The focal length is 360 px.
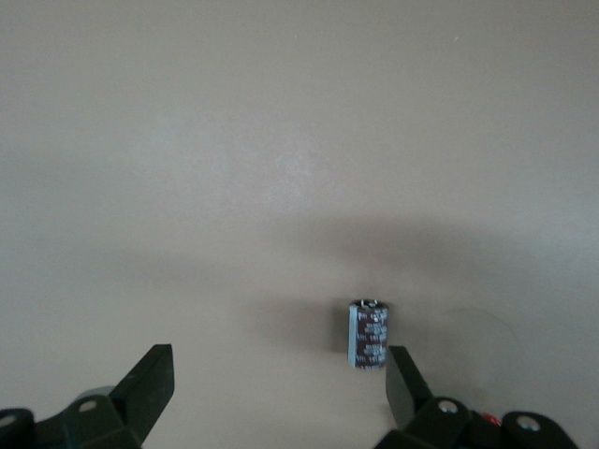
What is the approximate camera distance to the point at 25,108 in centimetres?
31.2

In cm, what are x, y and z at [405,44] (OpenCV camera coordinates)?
(7.9, -14.2, 27.7)

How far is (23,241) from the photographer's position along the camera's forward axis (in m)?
0.319

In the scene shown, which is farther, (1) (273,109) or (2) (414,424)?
(1) (273,109)

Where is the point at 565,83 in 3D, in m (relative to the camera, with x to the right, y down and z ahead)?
(0.195, -0.107, 0.267)

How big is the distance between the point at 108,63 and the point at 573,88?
0.367m

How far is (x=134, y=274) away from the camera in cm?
31.0

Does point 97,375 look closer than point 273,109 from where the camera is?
No

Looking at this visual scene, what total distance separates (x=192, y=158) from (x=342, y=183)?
0.125 metres

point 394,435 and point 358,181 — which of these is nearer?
point 394,435

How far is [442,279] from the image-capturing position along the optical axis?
0.284 metres

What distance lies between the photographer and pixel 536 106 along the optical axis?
270 mm

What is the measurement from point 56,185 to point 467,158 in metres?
0.343

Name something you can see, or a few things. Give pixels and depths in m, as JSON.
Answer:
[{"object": "electrolytic capacitor", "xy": [370, 334], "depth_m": 0.269}]

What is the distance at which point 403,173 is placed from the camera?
28.2cm

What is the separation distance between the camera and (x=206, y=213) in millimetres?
300

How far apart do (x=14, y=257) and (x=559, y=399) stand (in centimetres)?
47.1

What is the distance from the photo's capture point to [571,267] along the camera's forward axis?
27.3cm
